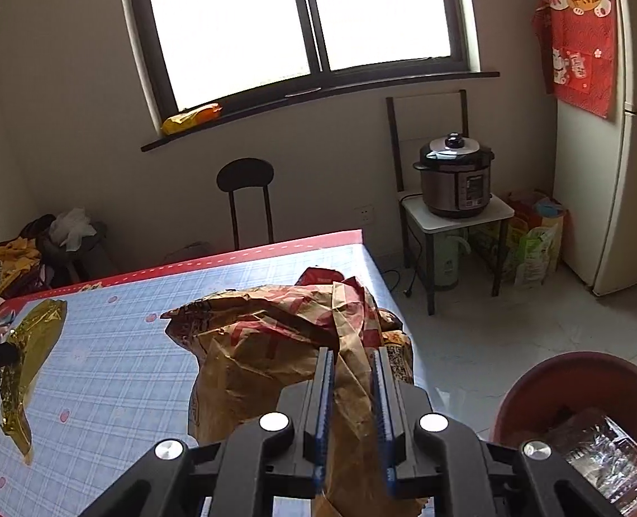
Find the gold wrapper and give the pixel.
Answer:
(27, 361)

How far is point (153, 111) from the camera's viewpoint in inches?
49.91

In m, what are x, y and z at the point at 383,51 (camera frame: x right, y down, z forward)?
(0.271, -0.939, 1.335)

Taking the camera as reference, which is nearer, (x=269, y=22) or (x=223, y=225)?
(x=269, y=22)

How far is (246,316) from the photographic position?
0.517 feet

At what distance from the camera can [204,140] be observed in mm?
1322

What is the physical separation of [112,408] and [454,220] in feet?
3.838

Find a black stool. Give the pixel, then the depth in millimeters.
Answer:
[245, 175], 1239 millimeters

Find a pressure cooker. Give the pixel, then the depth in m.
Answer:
(455, 176), 1.091 m

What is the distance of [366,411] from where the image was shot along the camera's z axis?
106 millimetres

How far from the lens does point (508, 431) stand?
12.85 inches

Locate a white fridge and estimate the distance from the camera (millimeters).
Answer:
(625,137), 803 millimeters

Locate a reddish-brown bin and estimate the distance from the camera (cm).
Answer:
[592,434], 29.4 cm

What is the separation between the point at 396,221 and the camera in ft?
5.305

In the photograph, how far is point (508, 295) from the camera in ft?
4.527

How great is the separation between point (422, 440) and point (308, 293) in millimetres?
96

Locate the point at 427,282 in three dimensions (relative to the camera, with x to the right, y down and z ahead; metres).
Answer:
(0.442, 0.098, 1.346)

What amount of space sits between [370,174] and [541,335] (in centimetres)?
100.7

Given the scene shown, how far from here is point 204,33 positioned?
1.202m

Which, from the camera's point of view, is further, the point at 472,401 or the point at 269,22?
the point at 269,22

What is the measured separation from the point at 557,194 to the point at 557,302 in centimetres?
53.5

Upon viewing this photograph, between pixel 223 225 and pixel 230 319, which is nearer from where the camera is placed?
pixel 230 319
